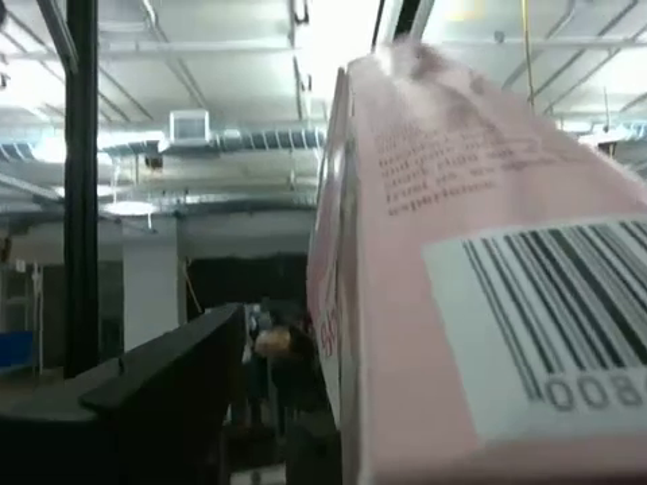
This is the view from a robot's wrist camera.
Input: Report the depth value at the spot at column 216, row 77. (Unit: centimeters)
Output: 351.9 cm
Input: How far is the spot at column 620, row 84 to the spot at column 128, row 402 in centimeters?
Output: 471.6 cm
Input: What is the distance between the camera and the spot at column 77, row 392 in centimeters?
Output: 6.5 cm
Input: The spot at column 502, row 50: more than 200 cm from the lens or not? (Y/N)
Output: Y
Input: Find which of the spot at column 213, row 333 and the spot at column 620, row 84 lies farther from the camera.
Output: The spot at column 620, row 84
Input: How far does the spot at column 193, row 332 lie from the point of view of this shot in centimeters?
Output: 8.8 cm
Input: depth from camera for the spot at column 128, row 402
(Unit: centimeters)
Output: 6.5 cm
